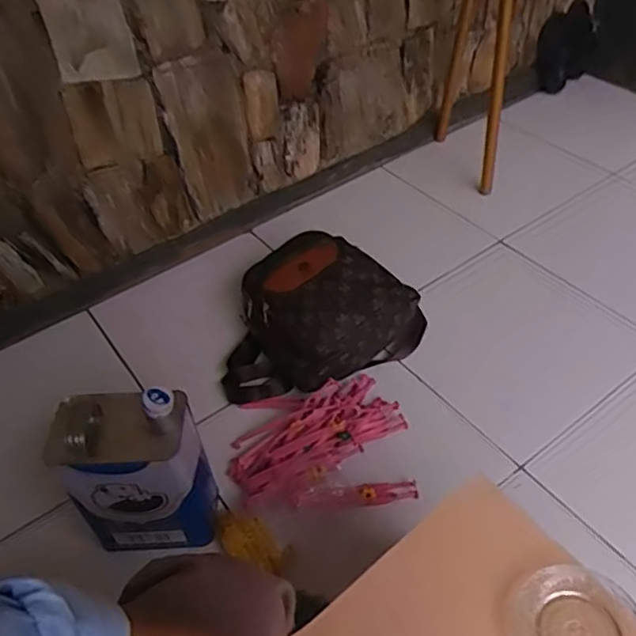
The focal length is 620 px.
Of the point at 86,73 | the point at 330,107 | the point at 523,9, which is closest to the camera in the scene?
the point at 86,73

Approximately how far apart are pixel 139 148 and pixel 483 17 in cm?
86.0

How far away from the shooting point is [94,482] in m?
0.752

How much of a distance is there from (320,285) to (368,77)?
1.881 ft

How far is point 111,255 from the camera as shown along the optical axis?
3.899 feet

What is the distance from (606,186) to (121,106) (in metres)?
1.037

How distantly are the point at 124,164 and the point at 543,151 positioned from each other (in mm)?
919

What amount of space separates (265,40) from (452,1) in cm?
47.0

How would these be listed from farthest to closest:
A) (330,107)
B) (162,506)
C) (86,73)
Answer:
(330,107)
(86,73)
(162,506)

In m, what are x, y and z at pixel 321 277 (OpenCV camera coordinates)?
(0.006, -0.067, 1.020)

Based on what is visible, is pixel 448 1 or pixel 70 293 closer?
pixel 70 293

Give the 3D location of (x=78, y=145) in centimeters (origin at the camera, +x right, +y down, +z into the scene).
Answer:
(-40.7, -29.4, 105.1)

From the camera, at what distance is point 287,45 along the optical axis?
118.0 cm

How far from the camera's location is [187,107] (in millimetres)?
1135

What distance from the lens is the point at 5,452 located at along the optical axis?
1240 millimetres

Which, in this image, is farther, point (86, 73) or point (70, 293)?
point (70, 293)

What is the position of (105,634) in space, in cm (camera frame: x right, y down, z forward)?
(-10.8, 16.1, 31.4)

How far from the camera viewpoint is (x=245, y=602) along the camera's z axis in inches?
18.18

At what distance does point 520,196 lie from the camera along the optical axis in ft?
4.532

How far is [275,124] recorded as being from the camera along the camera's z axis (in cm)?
127.0

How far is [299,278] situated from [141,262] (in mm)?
369

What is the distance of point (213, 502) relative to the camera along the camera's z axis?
0.930m
